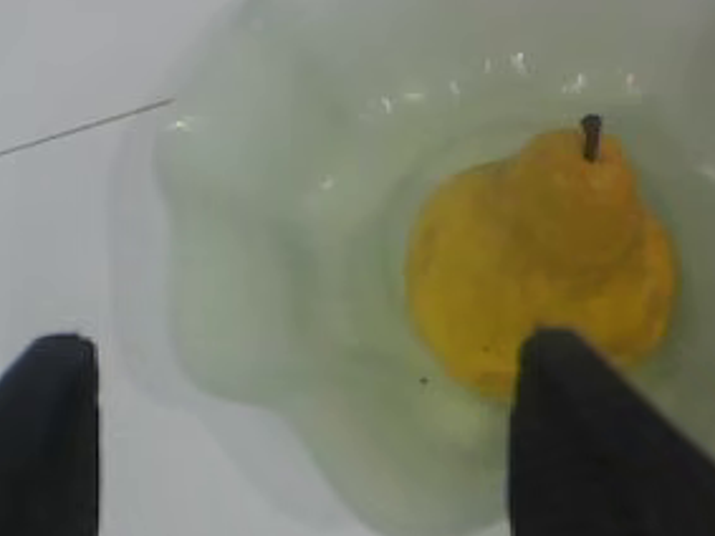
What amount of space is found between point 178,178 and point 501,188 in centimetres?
10.4

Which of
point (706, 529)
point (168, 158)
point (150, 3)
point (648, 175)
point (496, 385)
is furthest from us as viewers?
point (150, 3)

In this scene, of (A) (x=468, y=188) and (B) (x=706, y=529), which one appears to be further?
(A) (x=468, y=188)

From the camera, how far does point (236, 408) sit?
1.310 feet

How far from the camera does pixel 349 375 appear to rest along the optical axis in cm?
38.7

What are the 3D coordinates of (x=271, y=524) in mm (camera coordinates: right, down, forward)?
(-26, 75, 381)

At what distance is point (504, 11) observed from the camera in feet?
1.405

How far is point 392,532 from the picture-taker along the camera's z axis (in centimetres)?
32.0

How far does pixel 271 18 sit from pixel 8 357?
144mm

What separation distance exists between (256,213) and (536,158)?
0.110 metres

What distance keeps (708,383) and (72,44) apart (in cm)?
27.0

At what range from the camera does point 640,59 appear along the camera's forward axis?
421 millimetres

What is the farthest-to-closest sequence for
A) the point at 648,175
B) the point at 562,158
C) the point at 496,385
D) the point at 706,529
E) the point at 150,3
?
the point at 150,3, the point at 648,175, the point at 496,385, the point at 562,158, the point at 706,529

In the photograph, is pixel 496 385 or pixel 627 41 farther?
pixel 627 41

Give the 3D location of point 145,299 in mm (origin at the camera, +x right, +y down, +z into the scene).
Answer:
(-72, 11, 423)

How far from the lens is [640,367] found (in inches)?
14.85

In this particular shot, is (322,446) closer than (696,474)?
No

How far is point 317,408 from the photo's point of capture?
347 millimetres

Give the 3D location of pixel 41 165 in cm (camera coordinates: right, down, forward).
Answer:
(-11.7, -3.7, 45.6)

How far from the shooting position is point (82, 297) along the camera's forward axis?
1.399 ft

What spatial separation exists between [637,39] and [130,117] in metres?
0.186

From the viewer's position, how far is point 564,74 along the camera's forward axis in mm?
432

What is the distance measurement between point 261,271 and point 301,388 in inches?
1.91
